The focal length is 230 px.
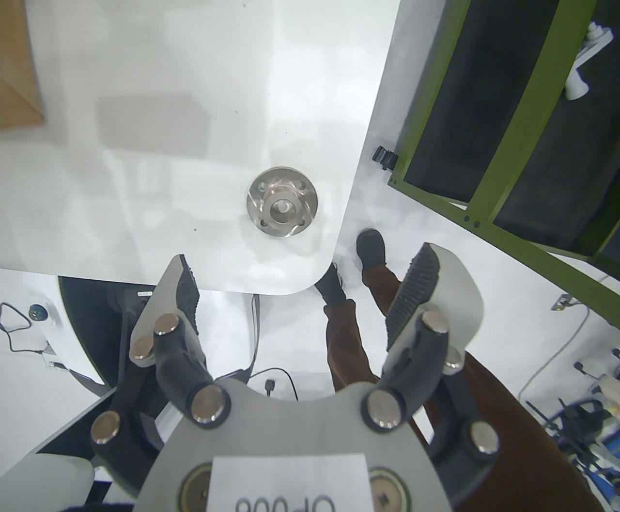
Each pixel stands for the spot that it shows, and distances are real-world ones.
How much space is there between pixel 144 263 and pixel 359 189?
0.742m

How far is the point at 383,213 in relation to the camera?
34.60 inches

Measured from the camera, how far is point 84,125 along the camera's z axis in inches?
5.99

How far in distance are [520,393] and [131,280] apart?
274.6 centimetres

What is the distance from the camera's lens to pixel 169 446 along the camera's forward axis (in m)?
0.051

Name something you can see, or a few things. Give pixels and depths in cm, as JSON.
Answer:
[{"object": "round metal flange", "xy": [281, 203], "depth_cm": 18.7}]

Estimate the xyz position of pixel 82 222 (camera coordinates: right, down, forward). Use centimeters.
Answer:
(-17.8, -1.9, 18.4)

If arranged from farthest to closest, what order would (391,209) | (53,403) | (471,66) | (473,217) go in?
1. (53,403)
2. (391,209)
3. (471,66)
4. (473,217)

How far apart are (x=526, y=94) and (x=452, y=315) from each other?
47.7cm

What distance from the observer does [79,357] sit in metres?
0.601

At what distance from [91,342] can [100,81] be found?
732 mm

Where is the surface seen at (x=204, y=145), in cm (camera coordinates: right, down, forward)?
(-6.8, -7.1, 16.5)

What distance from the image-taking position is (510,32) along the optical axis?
526 millimetres

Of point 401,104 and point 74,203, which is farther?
point 401,104

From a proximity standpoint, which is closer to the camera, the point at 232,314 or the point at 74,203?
the point at 74,203

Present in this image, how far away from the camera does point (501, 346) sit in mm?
1395

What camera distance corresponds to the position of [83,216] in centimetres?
18.2

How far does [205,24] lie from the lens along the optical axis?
13.2 cm
